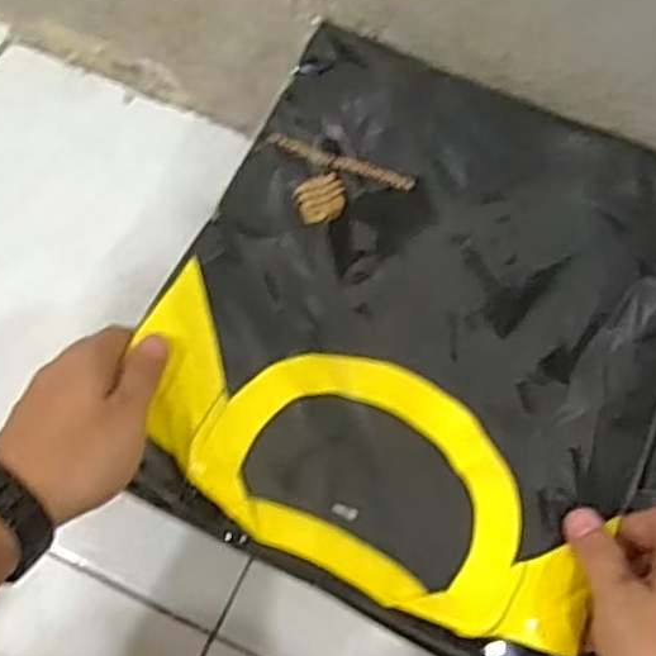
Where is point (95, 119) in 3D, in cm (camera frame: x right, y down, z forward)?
(-20.0, -17.8, 69.1)

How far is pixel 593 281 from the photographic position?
479 millimetres

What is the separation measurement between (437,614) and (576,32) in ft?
1.129

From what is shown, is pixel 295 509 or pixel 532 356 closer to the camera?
pixel 295 509

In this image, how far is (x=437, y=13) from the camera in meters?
0.520

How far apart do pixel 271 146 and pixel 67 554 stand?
302 millimetres

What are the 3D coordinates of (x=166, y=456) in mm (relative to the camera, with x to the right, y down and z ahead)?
(-87, 69, 423)

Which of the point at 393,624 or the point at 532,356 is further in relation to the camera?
the point at 532,356

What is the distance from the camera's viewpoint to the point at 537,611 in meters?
0.411

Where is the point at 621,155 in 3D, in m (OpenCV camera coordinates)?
(0.175, -0.103, 0.497)

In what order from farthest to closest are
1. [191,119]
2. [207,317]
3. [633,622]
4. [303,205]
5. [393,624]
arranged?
1. [191,119]
2. [303,205]
3. [207,317]
4. [393,624]
5. [633,622]

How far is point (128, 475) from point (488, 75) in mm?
345

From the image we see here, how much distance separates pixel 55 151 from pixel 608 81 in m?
0.435

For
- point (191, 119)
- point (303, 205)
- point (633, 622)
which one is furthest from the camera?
point (191, 119)

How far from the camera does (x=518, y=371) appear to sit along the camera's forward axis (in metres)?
0.466

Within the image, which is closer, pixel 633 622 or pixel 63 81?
pixel 633 622

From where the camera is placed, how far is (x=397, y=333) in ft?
1.551

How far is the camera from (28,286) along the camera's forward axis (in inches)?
24.61

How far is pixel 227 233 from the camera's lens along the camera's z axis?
0.482m

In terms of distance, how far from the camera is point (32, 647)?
509 mm

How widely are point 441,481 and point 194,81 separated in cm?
40.5

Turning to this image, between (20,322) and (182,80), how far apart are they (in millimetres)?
243

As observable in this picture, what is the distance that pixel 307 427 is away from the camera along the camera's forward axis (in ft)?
1.444
